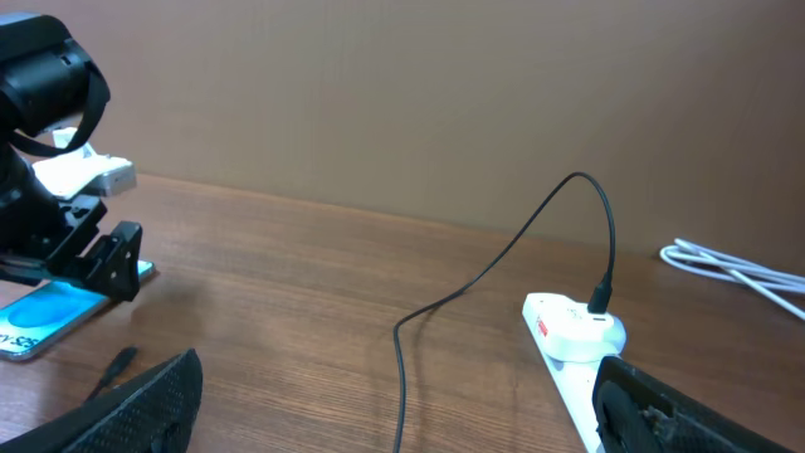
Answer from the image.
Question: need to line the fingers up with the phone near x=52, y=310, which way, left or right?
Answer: left

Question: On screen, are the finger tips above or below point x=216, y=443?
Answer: above

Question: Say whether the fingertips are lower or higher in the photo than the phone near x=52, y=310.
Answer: lower

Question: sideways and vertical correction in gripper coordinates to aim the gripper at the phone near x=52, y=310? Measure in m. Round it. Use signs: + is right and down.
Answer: (-0.30, 0.14)

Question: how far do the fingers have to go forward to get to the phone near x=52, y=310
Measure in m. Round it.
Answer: 0.22

